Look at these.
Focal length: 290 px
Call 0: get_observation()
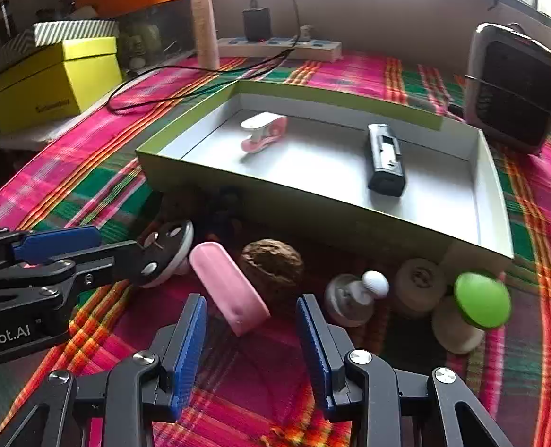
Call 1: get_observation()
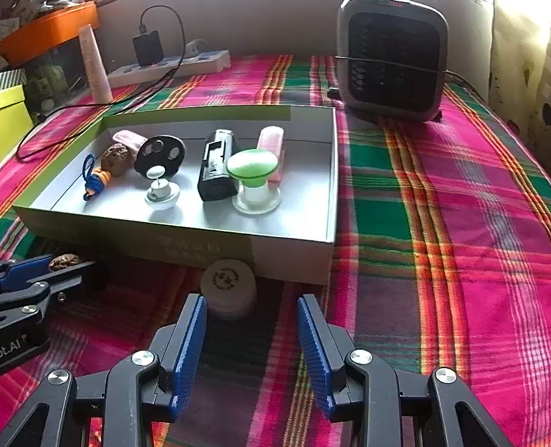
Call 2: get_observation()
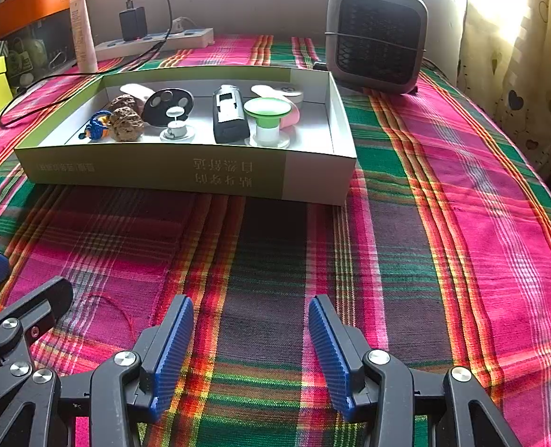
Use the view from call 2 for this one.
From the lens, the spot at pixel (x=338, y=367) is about 7.8 cm away.
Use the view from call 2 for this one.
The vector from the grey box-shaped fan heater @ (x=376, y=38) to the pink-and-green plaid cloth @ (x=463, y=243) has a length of 24.4 cm.
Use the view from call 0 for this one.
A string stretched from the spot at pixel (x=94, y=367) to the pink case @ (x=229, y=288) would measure 8.5 cm.
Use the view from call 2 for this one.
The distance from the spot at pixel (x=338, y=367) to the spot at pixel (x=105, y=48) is 61.8 cm.
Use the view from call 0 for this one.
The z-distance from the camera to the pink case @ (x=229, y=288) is 12.4 cm.
